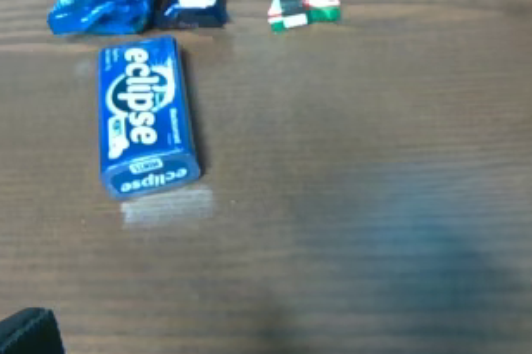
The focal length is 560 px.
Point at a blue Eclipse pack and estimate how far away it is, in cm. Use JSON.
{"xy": [149, 158], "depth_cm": 23.4}
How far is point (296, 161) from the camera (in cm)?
25.5
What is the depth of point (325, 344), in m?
0.205
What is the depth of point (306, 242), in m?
0.231
